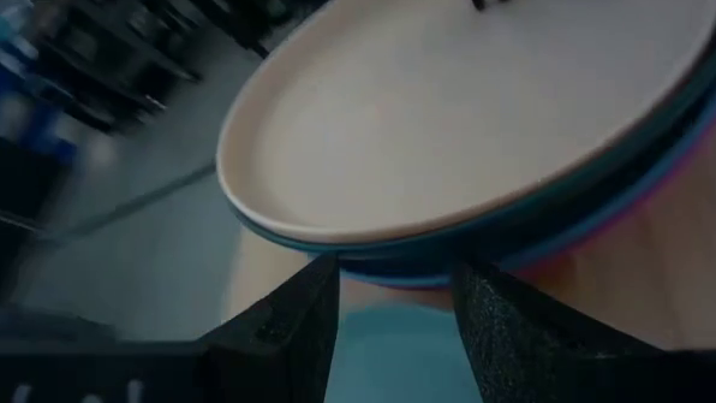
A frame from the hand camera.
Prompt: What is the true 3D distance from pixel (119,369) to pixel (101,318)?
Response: 2.65 meters

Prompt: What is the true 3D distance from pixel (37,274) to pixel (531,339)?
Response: 4.04 meters

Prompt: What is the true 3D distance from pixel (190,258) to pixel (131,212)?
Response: 0.98 meters

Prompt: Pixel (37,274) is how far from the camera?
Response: 3.12 meters

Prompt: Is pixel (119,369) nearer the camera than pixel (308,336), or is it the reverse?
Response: pixel (119,369)

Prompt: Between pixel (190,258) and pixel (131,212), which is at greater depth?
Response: pixel (131,212)

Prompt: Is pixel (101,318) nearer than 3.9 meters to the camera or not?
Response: yes

